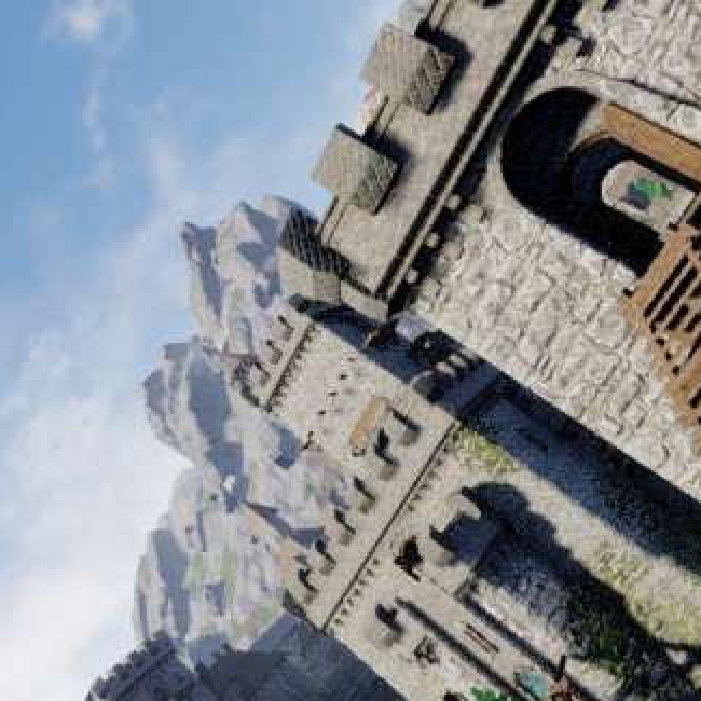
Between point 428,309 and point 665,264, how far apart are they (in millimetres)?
6001

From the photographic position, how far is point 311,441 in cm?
6317

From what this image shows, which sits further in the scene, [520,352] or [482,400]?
[482,400]

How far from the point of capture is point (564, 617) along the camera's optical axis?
42025 millimetres

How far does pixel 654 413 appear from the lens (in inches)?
587

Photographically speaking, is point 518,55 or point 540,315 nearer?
point 518,55

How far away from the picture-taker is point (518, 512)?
44.7 meters

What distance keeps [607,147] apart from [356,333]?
41593 millimetres

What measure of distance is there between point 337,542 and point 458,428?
12.5 m

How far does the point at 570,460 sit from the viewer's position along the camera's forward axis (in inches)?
1887

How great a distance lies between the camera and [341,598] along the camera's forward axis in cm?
5114

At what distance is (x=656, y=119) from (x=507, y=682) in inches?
1516

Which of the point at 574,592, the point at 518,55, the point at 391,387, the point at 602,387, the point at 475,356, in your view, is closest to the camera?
the point at 518,55

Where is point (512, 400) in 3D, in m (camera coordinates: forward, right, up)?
(55.16, 12.86, -3.67)

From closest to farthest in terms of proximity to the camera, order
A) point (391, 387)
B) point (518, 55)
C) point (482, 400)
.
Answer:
point (518, 55), point (482, 400), point (391, 387)

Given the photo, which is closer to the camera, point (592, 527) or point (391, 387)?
point (592, 527)

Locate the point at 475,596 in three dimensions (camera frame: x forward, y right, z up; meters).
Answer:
(43.12, 7.61, -14.58)

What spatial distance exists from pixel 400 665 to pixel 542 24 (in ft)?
152

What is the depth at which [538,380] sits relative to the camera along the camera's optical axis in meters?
15.8

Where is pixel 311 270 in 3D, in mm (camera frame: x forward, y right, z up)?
(16583, -908, 1993)

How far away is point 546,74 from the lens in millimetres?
14501

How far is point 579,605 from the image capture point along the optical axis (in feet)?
139

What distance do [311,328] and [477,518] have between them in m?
23.7
